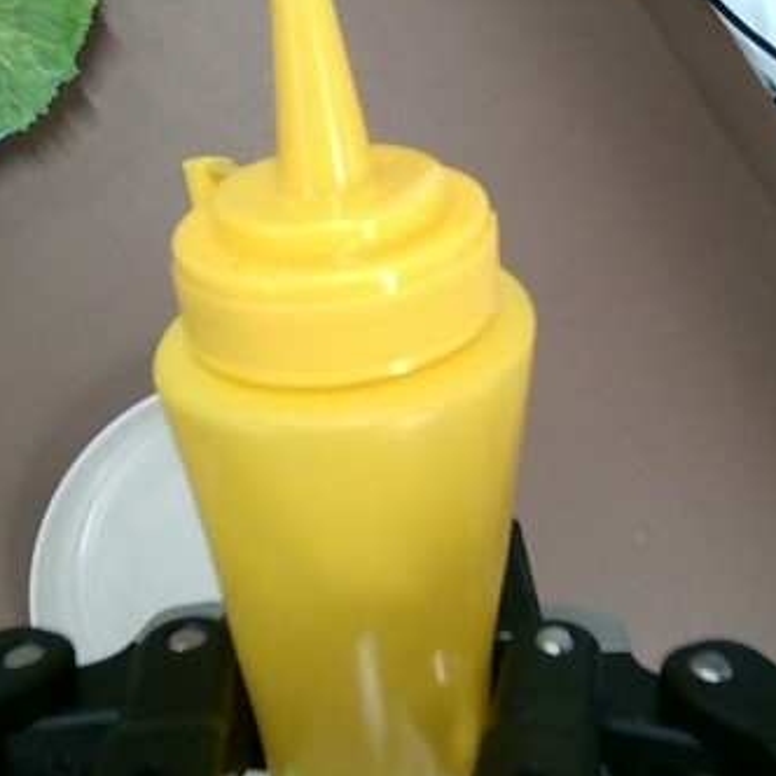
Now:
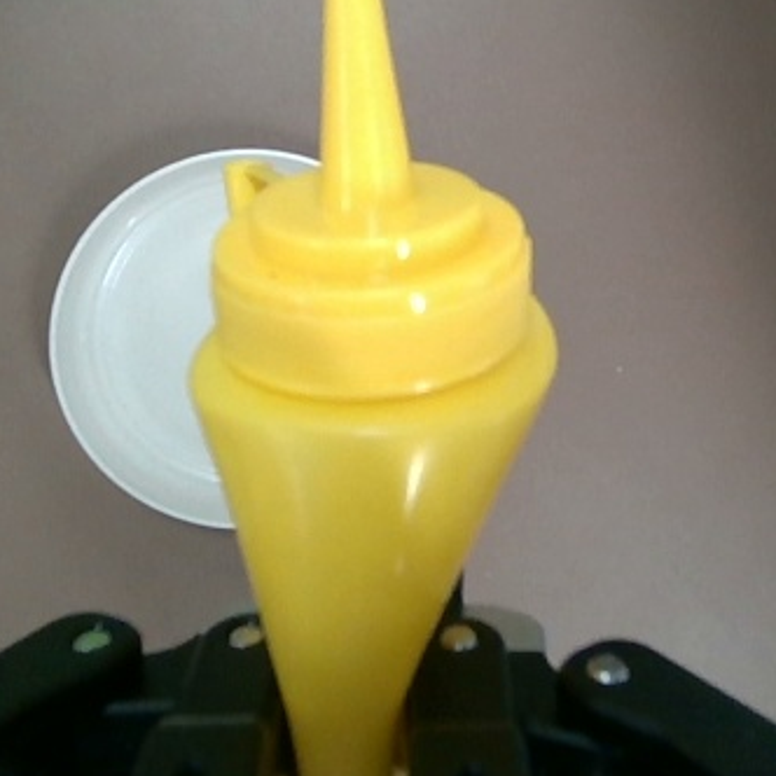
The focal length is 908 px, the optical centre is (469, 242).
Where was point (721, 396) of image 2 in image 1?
[748, 548]
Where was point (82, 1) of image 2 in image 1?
[37, 244]
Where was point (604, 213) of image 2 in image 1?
[595, 377]
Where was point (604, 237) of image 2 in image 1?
[599, 401]
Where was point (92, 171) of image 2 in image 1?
[61, 417]
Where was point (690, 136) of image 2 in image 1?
[668, 285]
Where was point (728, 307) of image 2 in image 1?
[737, 453]
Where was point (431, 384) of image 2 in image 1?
moved
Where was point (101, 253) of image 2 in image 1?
[79, 505]
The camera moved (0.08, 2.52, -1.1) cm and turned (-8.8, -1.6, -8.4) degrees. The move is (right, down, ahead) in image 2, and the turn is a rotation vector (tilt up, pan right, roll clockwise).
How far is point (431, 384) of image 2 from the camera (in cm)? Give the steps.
Same point in image 1: it moved, so can't triangulate
Depth by eye ≈ 9.5 cm
